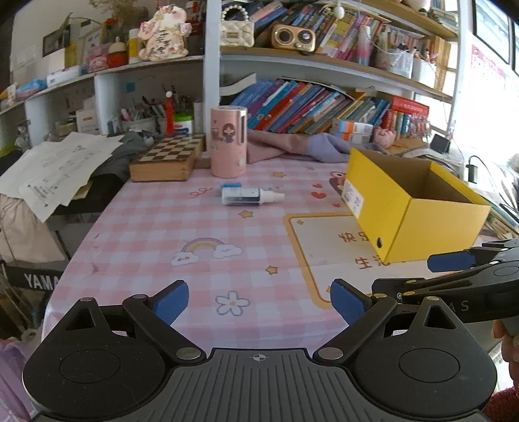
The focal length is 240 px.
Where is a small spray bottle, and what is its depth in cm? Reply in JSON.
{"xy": [250, 196], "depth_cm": 44.5}
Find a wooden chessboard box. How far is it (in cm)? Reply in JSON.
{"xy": [169, 157], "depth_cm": 53.5}
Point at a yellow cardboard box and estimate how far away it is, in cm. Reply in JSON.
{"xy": [418, 224], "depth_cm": 30.5}
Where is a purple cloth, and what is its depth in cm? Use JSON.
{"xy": [305, 149], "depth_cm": 67.7}
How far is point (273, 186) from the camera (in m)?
0.541
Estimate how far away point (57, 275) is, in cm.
70.7
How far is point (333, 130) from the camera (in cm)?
76.7
